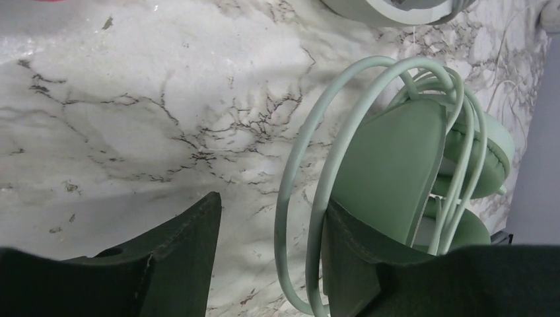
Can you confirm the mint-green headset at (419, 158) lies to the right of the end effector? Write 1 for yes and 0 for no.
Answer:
1
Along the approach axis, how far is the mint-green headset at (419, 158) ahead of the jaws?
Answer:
Close to 13 millimeters.
